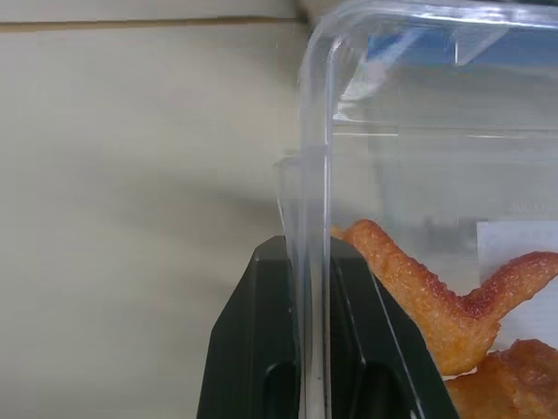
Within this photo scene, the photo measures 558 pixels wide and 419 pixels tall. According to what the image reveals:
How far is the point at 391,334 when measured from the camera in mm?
63

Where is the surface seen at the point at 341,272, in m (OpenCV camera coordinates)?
(0.013, 0.013, 0.075)

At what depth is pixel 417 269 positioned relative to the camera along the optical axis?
0.11 meters

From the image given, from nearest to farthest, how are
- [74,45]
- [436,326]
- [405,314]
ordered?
1. [405,314]
2. [436,326]
3. [74,45]

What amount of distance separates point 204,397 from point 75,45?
0.18 metres

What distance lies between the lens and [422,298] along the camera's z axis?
10.7 cm

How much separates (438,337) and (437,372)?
5.0 centimetres

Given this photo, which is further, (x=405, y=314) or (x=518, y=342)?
(x=518, y=342)

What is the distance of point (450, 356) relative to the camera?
10.7cm

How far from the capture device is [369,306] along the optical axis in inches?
2.67

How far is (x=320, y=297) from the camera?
0.08 m

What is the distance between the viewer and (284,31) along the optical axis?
0.20 meters

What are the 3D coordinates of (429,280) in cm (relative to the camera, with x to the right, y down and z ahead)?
(4.4, 2.1, 10.9)

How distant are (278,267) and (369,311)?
0.02m

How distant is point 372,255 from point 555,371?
6.6cm

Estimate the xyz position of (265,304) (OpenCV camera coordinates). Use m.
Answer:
(-0.002, 0.017, 0.065)

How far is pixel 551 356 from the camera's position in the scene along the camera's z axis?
11.4cm

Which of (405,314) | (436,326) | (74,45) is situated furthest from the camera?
(74,45)

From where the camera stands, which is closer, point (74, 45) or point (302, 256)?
point (302, 256)

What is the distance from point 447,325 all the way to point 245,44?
0.542 feet

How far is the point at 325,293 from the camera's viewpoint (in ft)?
0.25

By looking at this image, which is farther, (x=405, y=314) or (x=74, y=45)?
(x=74, y=45)
